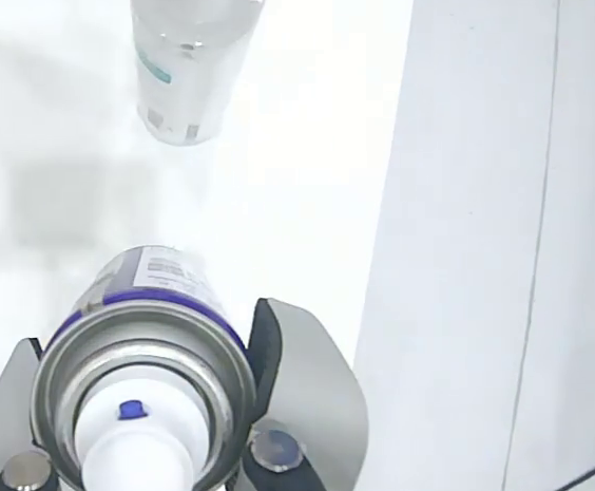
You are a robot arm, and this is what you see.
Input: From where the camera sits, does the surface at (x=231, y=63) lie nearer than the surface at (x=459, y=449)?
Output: yes
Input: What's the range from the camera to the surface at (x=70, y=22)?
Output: 22.5 cm
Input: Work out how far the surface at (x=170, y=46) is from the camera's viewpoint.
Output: 14.8 cm
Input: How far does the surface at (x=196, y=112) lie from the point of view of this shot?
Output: 19.4 cm
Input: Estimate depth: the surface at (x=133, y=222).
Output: 22.7 cm
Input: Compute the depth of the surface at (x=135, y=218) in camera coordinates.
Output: 22.7 cm
